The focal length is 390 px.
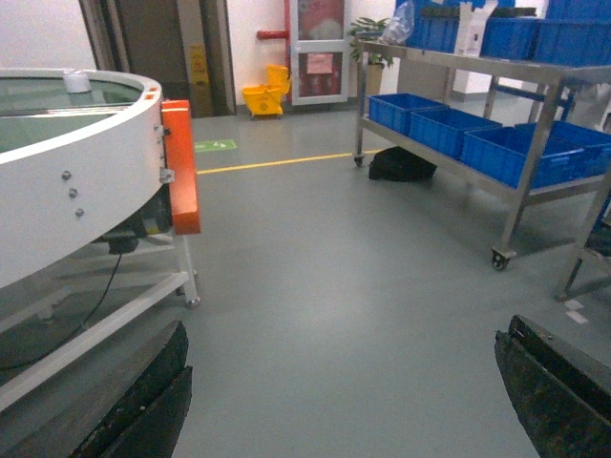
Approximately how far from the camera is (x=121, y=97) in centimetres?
141.6

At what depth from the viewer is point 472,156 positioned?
1948 mm

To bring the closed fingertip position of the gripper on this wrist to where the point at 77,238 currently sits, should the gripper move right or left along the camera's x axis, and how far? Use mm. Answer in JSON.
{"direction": "left", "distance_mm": 555}

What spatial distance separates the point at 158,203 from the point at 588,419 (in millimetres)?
1303

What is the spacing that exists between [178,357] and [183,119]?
128.0cm

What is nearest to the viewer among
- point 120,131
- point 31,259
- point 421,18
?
point 31,259

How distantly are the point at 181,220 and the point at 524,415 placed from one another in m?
1.253

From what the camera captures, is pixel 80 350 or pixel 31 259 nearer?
pixel 31 259

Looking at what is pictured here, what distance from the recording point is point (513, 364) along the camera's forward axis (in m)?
0.104

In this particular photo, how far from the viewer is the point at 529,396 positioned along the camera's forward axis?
10.2cm

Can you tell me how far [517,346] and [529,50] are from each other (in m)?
2.175

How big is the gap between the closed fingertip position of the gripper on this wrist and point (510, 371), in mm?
48

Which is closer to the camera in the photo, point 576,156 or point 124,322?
point 124,322

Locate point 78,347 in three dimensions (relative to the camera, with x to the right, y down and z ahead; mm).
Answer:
(-748, 336, 1225)

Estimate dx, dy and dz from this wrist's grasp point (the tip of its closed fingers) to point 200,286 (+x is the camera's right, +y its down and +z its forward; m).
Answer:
(-0.526, 0.182, 1.662)

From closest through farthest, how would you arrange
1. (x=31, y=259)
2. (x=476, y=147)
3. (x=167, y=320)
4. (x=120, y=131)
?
1. (x=31, y=259)
2. (x=120, y=131)
3. (x=167, y=320)
4. (x=476, y=147)

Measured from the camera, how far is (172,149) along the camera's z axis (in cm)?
124.1

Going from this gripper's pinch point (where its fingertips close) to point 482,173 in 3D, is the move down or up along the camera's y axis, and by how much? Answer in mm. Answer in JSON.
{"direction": "up", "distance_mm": 363}

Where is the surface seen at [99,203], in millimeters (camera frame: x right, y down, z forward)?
(-518, -93, 931)

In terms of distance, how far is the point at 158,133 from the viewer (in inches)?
46.36

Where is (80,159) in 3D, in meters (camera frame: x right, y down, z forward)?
(-0.525, -0.185, 0.864)

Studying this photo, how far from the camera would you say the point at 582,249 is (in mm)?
1536

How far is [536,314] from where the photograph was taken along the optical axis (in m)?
1.596

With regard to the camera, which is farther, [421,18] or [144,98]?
[421,18]

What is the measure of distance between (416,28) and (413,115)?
0.519 metres

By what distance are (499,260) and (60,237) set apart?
1.755 metres

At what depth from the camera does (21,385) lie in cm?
109.7
